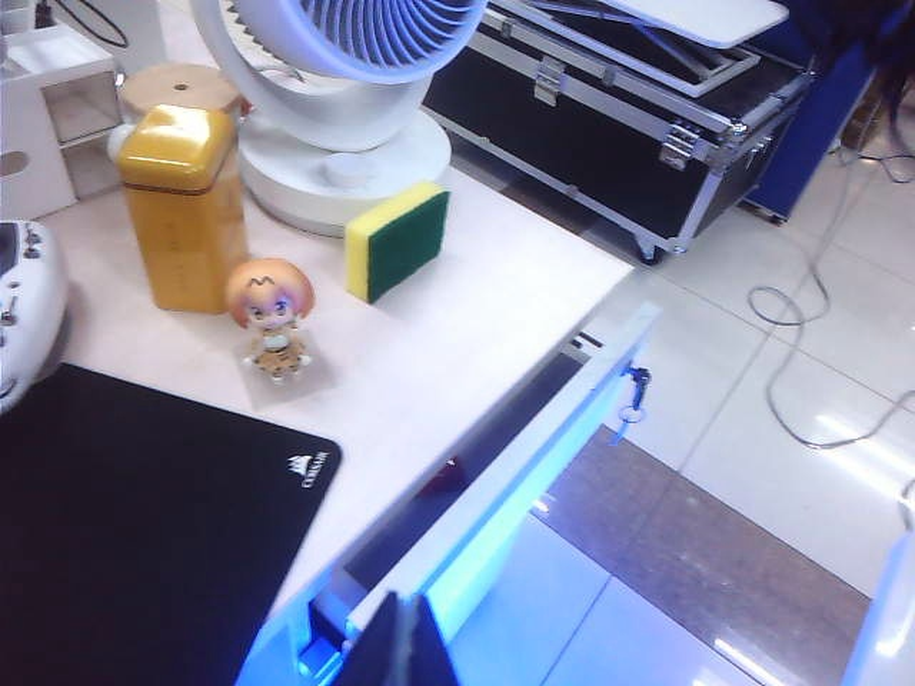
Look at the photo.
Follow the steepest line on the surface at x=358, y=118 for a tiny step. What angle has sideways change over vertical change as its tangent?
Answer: 57°.
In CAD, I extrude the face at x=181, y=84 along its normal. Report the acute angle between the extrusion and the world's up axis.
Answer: 1°.
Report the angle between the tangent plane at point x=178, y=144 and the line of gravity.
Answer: 88°.
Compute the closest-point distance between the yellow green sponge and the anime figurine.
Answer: 8 centimetres.
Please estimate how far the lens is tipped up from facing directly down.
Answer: 44°.
